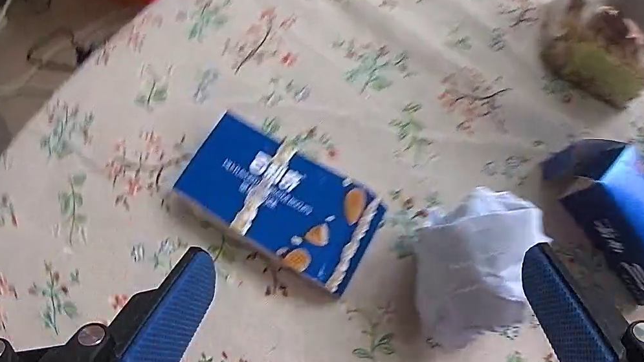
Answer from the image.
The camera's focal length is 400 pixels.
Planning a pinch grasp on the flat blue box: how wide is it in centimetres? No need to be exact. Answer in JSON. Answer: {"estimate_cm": 6}
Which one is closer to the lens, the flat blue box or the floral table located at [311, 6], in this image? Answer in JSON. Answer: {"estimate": "flat blue box"}
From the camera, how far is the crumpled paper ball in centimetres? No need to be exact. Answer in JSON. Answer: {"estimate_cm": 15}
